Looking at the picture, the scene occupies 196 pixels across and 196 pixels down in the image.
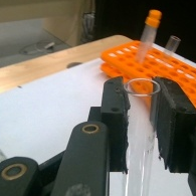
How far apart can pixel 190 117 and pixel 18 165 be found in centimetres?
5.6

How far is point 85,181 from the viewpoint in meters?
0.052

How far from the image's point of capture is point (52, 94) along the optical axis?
37.8cm

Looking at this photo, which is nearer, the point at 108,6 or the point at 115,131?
the point at 115,131

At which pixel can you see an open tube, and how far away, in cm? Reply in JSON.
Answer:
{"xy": [172, 44], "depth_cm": 34.4}

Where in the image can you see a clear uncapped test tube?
(138,142)

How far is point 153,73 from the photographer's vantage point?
0.376 m

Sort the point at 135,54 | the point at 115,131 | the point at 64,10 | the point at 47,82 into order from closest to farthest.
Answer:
the point at 115,131, the point at 47,82, the point at 135,54, the point at 64,10

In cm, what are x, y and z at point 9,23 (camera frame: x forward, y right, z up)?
(225.3, -89.0, 75.5)

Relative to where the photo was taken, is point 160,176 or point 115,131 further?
point 160,176

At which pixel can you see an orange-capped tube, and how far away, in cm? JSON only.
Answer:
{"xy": [148, 34], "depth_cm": 37.3}

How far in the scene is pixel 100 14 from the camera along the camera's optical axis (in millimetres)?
1416

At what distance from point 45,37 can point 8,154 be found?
1941 millimetres

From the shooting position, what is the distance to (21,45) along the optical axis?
1922 millimetres

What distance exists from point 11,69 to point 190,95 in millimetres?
347

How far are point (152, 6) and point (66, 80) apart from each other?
1013 mm

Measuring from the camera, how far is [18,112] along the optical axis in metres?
0.334

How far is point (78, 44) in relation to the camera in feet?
6.304

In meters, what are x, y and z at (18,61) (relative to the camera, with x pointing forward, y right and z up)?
(1.691, -0.597, 0.275)

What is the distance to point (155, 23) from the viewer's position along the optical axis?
361mm
